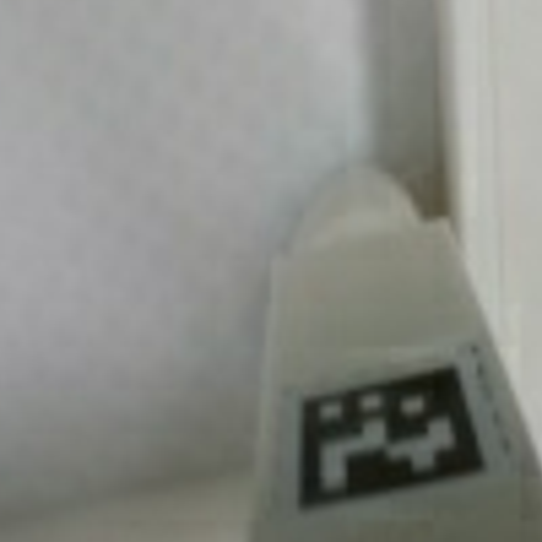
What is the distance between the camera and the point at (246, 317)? The point at (246, 317) sits about 188 millimetres away.
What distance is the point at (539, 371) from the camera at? It's about 161 millimetres away.
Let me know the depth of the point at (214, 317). Around 188 millimetres.
